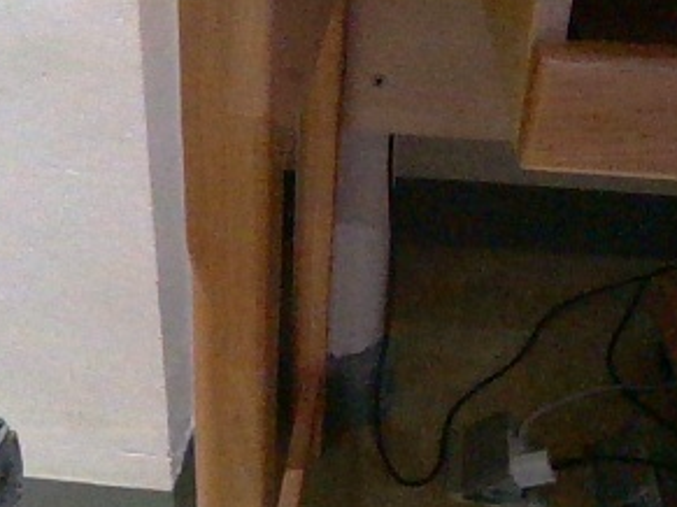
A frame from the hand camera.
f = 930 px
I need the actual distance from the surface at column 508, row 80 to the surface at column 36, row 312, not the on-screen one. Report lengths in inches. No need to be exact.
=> 20 inches
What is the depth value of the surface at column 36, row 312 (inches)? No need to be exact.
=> About 31 inches from the camera.
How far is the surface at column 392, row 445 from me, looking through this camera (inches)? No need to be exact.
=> It's roughly 42 inches from the lens.
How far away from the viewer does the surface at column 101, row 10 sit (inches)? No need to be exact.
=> That's 25 inches.
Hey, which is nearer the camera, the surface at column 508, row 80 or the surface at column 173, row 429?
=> Closer: the surface at column 508, row 80
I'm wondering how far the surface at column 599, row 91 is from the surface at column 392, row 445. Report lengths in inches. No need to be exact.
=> Straight line: 31 inches.
